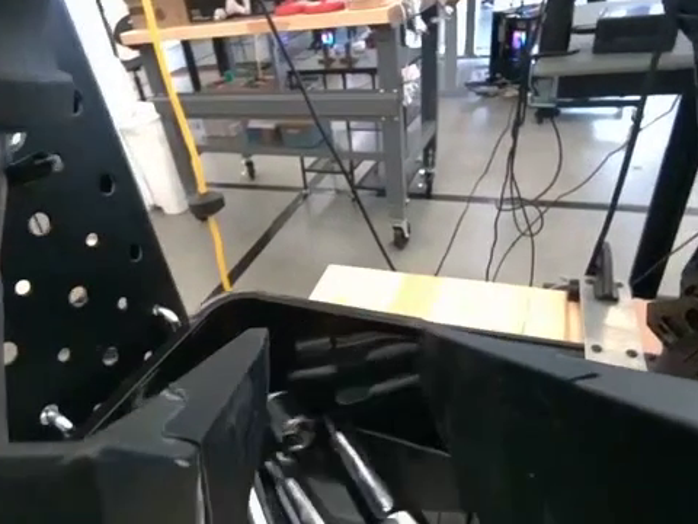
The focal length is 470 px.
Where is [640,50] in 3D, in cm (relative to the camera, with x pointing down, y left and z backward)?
(-33.8, -46.4, -79.1)

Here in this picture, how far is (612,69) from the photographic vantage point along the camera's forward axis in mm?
773

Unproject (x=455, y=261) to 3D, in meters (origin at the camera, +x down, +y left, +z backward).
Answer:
(-0.002, -0.451, -2.058)

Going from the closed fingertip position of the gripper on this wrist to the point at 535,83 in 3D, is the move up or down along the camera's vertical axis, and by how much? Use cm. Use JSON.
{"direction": "up", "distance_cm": 31.9}

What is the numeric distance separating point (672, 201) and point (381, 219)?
1.280m

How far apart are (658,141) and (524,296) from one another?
2.813 meters

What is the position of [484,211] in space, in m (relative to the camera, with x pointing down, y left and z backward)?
(-0.244, -0.658, -2.367)

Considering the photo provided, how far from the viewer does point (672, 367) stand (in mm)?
423

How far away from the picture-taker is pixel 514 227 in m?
2.232

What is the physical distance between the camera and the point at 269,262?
220.2cm

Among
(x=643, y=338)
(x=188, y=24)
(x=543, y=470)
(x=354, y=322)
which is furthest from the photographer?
(x=188, y=24)

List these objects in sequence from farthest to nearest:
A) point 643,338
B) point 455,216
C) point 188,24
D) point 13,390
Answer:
point 455,216 > point 188,24 > point 643,338 > point 13,390

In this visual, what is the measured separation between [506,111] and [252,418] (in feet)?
12.426

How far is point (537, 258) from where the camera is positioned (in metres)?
2.014

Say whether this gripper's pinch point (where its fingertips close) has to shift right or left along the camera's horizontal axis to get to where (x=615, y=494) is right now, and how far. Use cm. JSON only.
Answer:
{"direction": "right", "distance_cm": 2.8}

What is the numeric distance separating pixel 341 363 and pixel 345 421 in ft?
0.072

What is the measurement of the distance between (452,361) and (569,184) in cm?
269.9

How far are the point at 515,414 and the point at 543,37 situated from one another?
2.995 ft

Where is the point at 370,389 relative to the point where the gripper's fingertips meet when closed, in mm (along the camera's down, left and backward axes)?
(26, -7, -63)

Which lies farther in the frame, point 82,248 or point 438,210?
point 438,210

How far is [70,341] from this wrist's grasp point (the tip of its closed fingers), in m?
0.089

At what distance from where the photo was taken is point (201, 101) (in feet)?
7.302

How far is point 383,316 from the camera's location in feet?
0.552

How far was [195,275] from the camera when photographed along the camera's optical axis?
85.13 inches

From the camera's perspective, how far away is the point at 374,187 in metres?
2.482

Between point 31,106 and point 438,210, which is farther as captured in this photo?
point 438,210
